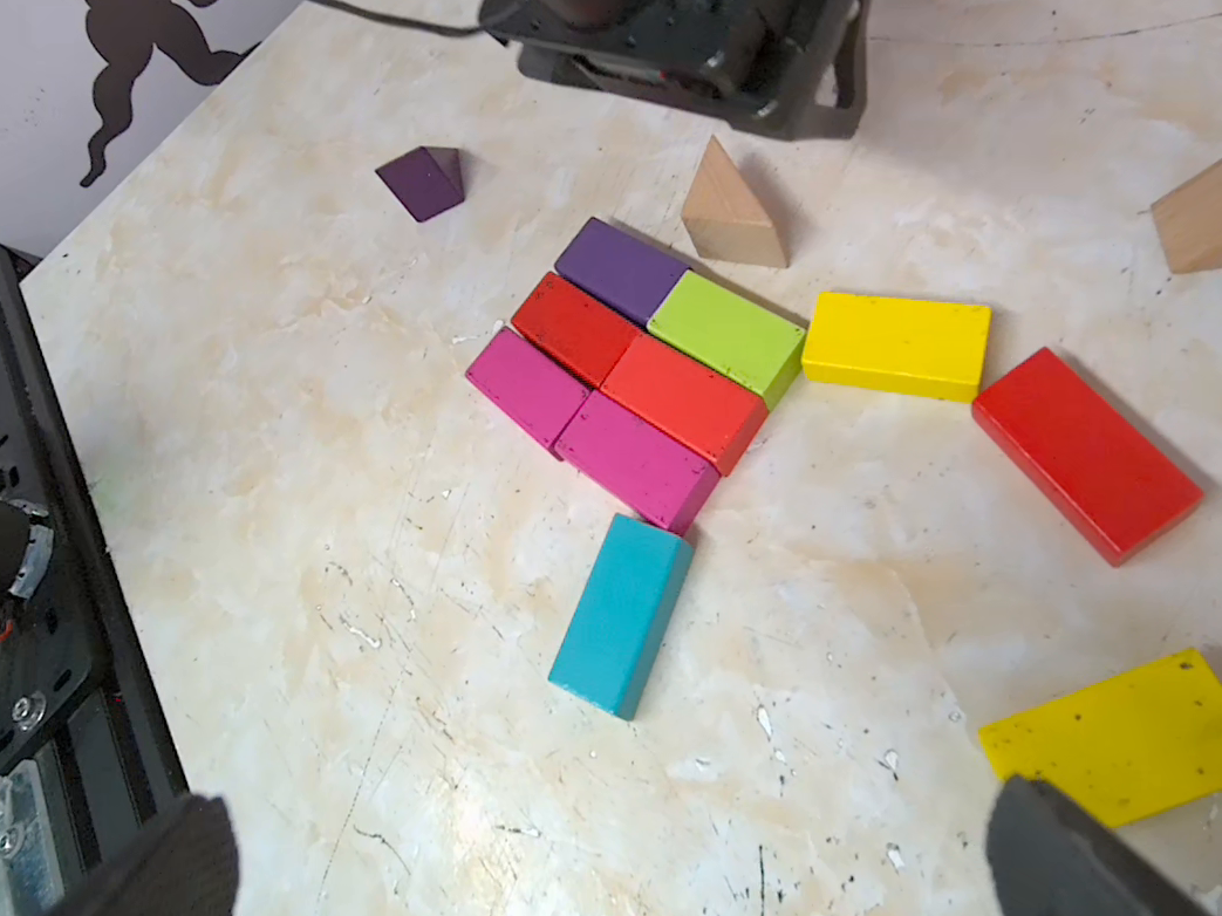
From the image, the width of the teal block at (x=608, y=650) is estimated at 3 cm.
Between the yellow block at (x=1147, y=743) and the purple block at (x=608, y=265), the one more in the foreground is the yellow block.
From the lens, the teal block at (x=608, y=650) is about 27 cm away.
